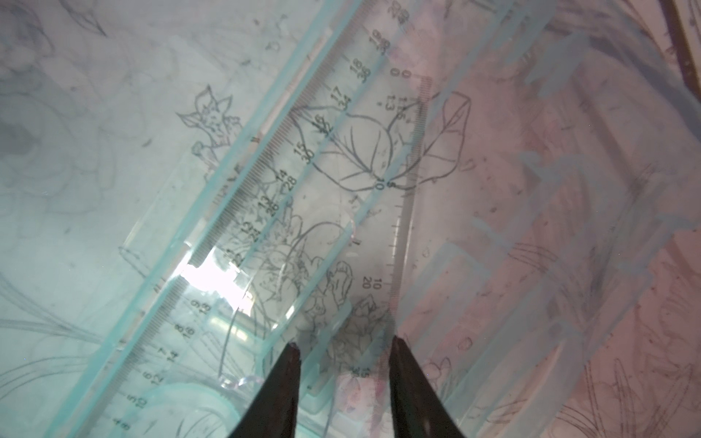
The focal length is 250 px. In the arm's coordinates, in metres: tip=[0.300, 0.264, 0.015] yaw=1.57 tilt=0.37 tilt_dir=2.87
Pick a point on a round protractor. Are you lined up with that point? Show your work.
Round protractor: at (186, 409)
Where the gripper would land: (344, 344)
Error right in the image ≈ -0.063 m
Error up in the image ≈ -0.024 m
Image right, in the arm's axes = (cos(yaw), sin(yaw)) = (cos(1.57), sin(1.57)) = (0.001, 1.000)
Image up, in the arm's axes = (-sin(yaw), cos(yaw)) = (-1.000, 0.001)
Move = error right × image right + error up × image up = -0.063 × (0.001, 1.000) + (-0.024) × (-1.000, 0.001) = (0.024, -0.063) m
Goal = tip + move = (0.300, 0.264) + (0.024, -0.063) = (0.324, 0.201) m
Length of the move = √(0.024² + (-0.063)²) = 0.067 m
Lined up (within 0.02 m)? 0.067 ≥ 0.02, so no
